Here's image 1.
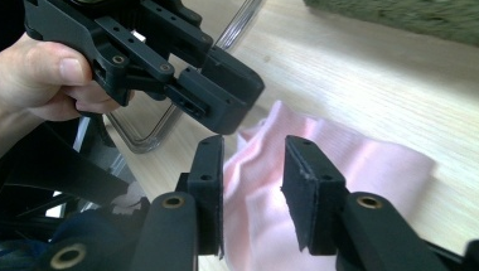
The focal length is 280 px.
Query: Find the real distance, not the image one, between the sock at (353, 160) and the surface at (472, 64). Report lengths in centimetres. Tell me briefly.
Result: Roughly 7 centimetres in a straight line.
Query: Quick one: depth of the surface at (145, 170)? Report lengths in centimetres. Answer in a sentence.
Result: That's 24 centimetres.
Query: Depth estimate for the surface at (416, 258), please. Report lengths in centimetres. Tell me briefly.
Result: Somewhere near 5 centimetres.
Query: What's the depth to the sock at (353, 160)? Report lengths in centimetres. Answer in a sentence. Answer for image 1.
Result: That's 15 centimetres.
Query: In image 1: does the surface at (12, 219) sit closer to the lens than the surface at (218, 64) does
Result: no
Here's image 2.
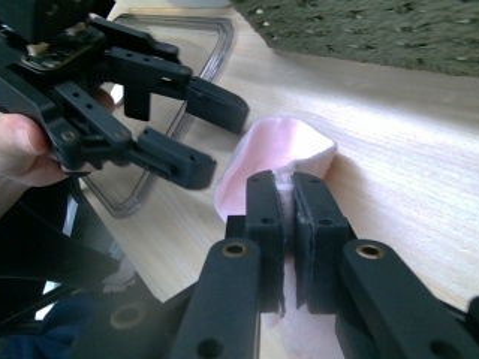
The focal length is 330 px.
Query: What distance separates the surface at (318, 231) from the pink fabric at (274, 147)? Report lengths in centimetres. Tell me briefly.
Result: 10 centimetres
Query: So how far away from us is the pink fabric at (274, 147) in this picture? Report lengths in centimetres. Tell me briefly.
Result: Maybe 17 centimetres.
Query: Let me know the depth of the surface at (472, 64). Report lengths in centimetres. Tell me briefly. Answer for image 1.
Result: Somewhere near 14 centimetres.
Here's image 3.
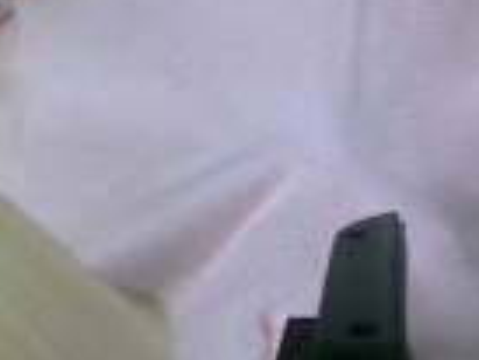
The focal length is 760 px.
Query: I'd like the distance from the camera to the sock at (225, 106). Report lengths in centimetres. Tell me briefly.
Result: Estimated at 15 centimetres.
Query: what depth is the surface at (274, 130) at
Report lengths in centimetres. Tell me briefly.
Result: About 14 centimetres from the camera.
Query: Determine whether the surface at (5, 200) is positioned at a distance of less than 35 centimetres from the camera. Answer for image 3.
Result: yes
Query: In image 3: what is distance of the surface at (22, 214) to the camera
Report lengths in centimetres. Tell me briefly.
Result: Roughly 19 centimetres from the viewpoint.
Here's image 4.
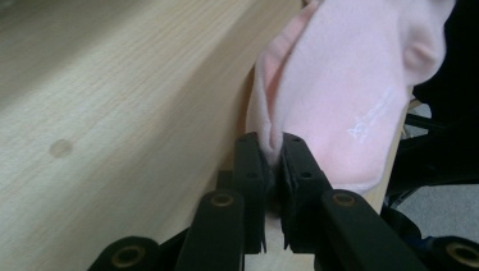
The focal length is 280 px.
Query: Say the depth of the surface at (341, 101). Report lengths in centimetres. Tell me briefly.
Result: Depth: 14 centimetres.
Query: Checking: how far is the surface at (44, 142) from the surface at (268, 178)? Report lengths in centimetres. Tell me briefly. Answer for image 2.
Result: Just about 13 centimetres.
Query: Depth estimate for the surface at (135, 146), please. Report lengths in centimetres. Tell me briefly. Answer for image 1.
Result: Roughly 26 centimetres.
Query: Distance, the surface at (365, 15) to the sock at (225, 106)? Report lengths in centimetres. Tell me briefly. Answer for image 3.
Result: ~4 centimetres
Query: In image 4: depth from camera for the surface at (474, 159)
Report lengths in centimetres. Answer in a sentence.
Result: That's 32 centimetres.
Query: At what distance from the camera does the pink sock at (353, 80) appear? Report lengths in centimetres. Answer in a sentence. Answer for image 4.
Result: The camera is 15 centimetres from the pink sock at (353, 80).
